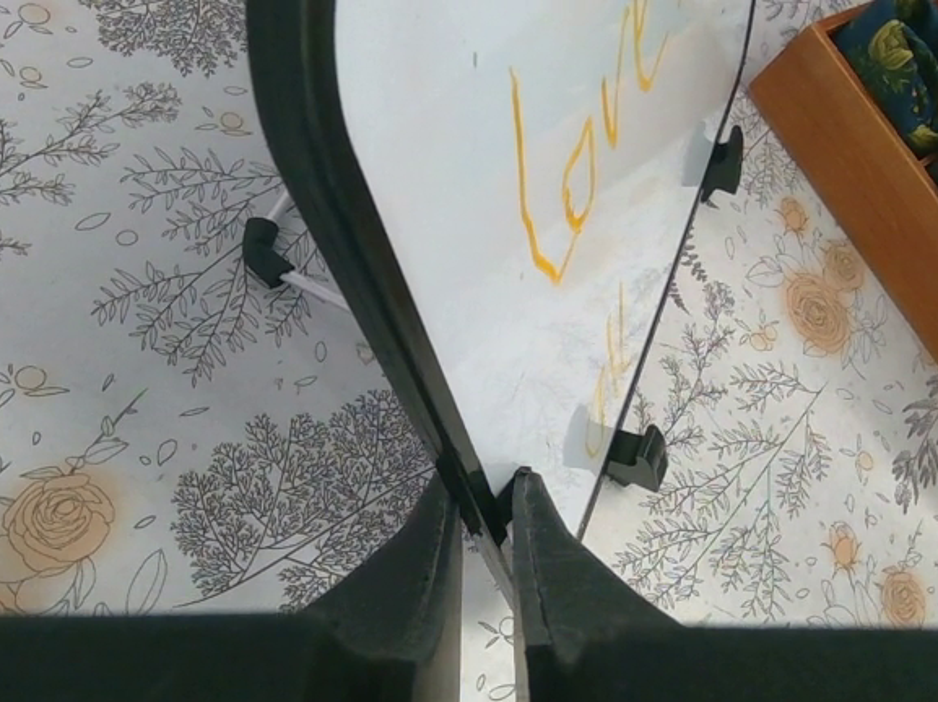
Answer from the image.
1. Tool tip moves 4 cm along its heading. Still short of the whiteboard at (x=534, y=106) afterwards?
no
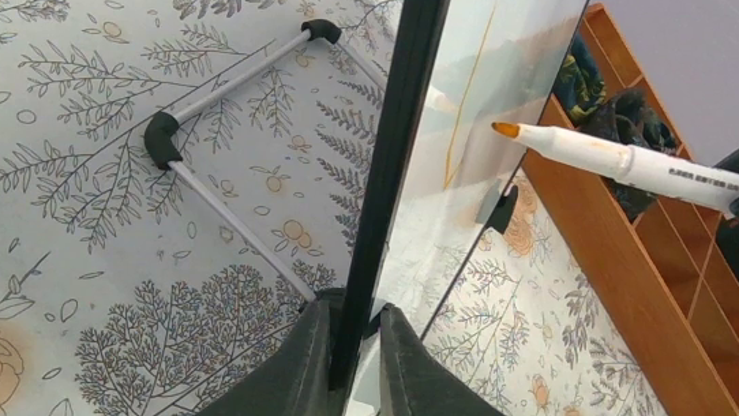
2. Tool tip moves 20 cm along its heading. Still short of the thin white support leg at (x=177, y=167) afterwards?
no
